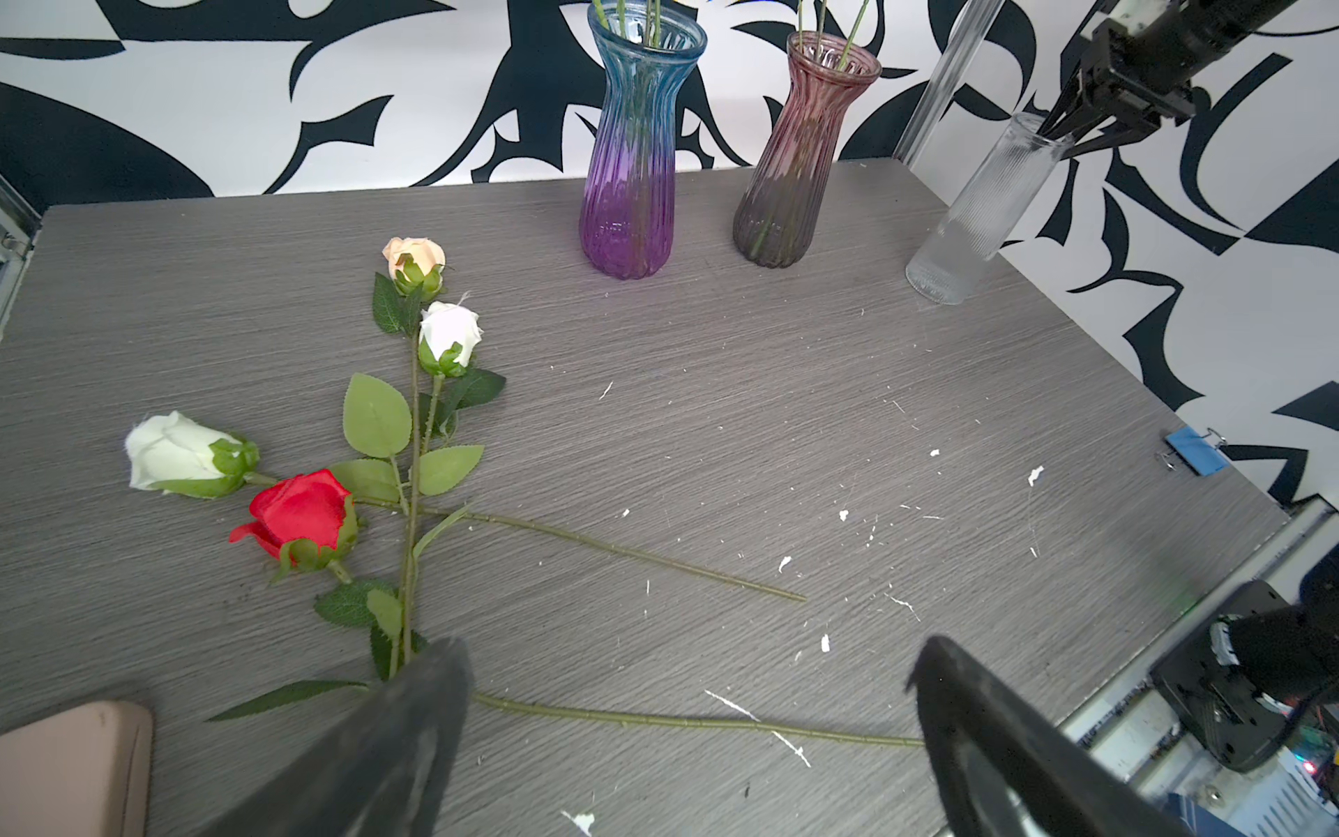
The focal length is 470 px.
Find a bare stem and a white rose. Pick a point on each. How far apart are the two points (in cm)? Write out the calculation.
Bare stem: at (490, 702), depth ≈ 29.2 cm
White rose: at (448, 333), depth ≈ 39.9 cm
Difference across the image ≈ 24.4 cm
Depth difference = 39.9 - 29.2 = 10.7 cm
Distance = √(difference across the image² + depth difference²) = √(24.4² + 10.7²) = 26.6 cm
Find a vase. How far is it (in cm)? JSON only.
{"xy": [783, 199], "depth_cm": 54.5}
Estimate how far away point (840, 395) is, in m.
0.501
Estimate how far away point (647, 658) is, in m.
0.324
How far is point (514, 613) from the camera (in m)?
0.325
